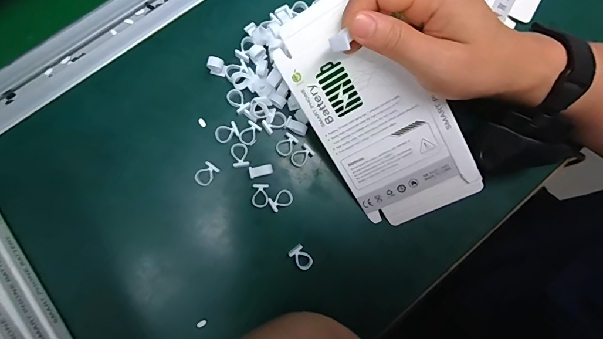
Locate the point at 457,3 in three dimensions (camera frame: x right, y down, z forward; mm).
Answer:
(85, -91, 186)

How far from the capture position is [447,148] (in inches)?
9.63

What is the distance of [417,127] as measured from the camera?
241 mm

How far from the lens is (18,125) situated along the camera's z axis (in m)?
0.249

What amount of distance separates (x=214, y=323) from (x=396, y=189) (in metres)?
0.210

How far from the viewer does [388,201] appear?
0.873 ft

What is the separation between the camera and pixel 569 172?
33.2 centimetres

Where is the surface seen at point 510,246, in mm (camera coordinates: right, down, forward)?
(164, 61, 268)

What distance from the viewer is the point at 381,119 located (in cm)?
24.2

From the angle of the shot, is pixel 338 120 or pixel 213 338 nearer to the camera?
pixel 338 120

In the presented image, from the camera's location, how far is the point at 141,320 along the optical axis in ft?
0.971

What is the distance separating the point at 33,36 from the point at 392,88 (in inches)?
11.27

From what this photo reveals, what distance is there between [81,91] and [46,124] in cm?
3.5

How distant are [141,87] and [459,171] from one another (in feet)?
0.818

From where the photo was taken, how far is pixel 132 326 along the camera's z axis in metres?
0.289

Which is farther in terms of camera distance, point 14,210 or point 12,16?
point 12,16

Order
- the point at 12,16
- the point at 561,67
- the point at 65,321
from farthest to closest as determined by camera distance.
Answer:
the point at 12,16 → the point at 65,321 → the point at 561,67

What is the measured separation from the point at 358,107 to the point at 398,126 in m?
0.032

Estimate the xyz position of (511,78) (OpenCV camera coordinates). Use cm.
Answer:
(12.7, -5.5, 20.6)

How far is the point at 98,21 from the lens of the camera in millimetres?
264

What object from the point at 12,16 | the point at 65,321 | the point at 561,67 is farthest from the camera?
the point at 12,16

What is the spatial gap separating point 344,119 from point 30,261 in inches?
9.57

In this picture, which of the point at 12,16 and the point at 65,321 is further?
the point at 12,16
